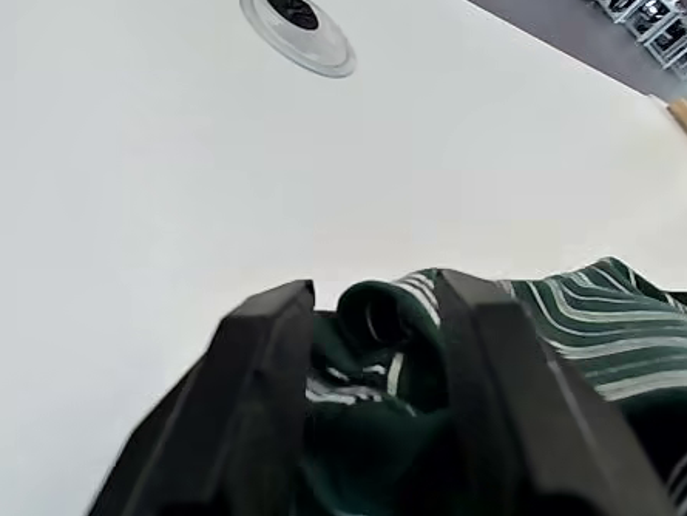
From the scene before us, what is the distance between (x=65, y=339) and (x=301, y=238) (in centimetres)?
11.1

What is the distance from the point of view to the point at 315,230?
0.229m

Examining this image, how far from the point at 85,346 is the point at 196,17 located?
0.203 m

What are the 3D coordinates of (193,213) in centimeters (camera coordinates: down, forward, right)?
(-1.9, 19.5, -6.3)

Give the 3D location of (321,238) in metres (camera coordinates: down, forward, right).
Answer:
(-0.009, 0.228, -0.011)

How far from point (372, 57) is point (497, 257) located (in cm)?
17.2

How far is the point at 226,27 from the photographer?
0.273m

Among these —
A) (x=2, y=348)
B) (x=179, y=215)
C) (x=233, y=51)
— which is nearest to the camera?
(x=2, y=348)

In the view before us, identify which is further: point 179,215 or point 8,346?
point 179,215

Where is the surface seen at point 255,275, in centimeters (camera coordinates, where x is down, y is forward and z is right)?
(0.7, 19.3, -3.7)

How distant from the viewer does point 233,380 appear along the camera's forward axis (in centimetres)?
6.5

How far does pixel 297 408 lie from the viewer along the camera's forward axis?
8.2 cm

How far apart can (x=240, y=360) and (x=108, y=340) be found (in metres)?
0.098

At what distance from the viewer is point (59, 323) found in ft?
0.460

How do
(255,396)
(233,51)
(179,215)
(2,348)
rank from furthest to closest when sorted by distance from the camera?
(233,51) → (179,215) → (2,348) → (255,396)

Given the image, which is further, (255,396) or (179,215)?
(179,215)

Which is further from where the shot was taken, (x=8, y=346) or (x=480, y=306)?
(x=8, y=346)

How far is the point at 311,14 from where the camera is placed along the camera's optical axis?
33.0 cm

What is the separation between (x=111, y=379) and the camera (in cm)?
13.8

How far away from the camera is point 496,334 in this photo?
0.236 ft

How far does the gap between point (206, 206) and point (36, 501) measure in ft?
0.405

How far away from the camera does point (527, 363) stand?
0.067 meters

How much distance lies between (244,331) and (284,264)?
5.20 inches
